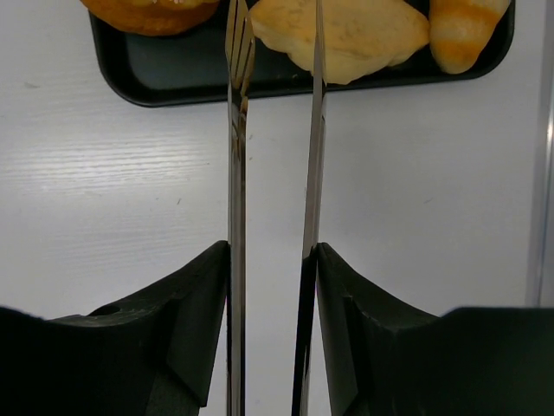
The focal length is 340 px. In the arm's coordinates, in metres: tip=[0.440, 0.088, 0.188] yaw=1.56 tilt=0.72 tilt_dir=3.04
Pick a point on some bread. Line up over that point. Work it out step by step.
Bread: pixel (462, 23)
Spot straight below the gripper: (266, 197)
Gap right in the image ≈ 0.152 m
Gap up in the image ≈ 0.141 m
Image right, in the arm's axes = (cos(yaw), sin(yaw)) = (cos(1.56), sin(1.56)) = (0.011, 1.000)
Image up, in the arm's axes = (-sin(yaw), cos(yaw)) = (-1.000, 0.011)
Move = gap right × image right + gap up × image up = 0.152 × (0.011, 1.000) + 0.141 × (-1.000, 0.011) = (-0.139, 0.154) m
New position = tip + move = (0.440, 0.088) + (-0.139, 0.154) = (0.301, 0.242) m
Length of the move = √((-0.139)² + 0.154²) = 0.207 m
Lined up before moving (within 0.02 m)? 0.207 ≥ 0.02, so no
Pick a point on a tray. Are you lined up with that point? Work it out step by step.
Tray: pixel (179, 69)
Spot straight below the gripper: (266, 197)
Gap right in the image ≈ -0.073 m
Gap up in the image ≈ 0.110 m
Image right, in the arm's axes = (cos(yaw), sin(yaw)) = (cos(1.56), sin(1.56)) = (0.011, 1.000)
Image up, in the arm's axes = (-sin(yaw), cos(yaw)) = (-1.000, 0.011)
Move = gap right × image right + gap up × image up = -0.073 × (0.011, 1.000) + 0.110 × (-1.000, 0.011) = (-0.111, -0.072) m
New position = tip + move = (0.440, 0.088) + (-0.111, -0.072) = (0.329, 0.016) m
Length of the move = √((-0.111)² + (-0.072)²) = 0.132 m
Lined up (within 0.02 m)? 0.132 ≥ 0.02, so no
